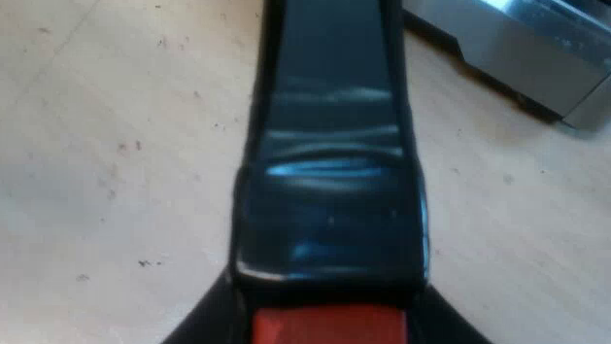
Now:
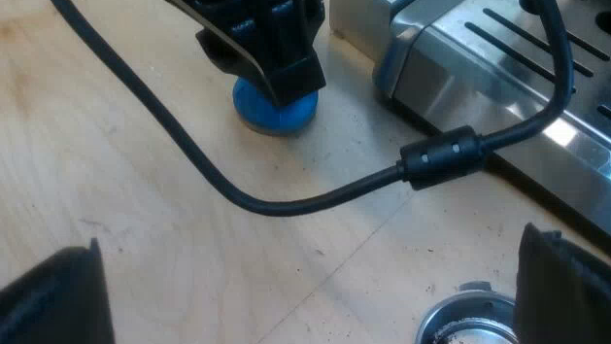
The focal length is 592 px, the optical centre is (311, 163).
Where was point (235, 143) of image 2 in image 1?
out of view
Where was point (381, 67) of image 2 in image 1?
out of view
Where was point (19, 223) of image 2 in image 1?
out of view
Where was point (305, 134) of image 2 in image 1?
out of view
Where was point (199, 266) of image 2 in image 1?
out of view
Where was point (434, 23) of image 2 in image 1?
out of view
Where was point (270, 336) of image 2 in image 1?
[7, 117]
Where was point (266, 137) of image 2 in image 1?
out of view
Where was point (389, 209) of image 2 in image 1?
out of view
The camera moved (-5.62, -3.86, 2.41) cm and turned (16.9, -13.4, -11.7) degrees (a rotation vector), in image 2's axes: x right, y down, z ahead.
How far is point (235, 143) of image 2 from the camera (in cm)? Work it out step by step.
Match in image 1: out of view, so can't triangulate
Depth by eye ≈ 34.5 cm
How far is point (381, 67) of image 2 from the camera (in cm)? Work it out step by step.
Match in image 1: out of view, so can't triangulate
Depth by eye ≈ 33.8 cm
